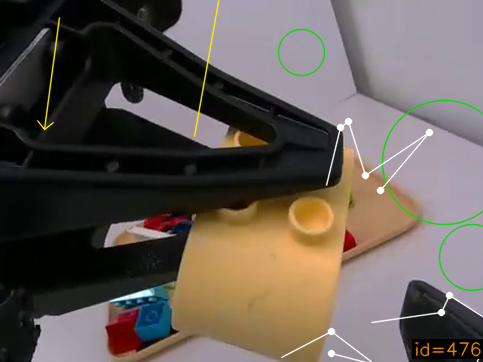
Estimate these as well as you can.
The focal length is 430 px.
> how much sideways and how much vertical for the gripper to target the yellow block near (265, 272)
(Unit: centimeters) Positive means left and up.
[-1.0, 1.3]
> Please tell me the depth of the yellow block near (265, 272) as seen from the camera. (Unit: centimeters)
8.6
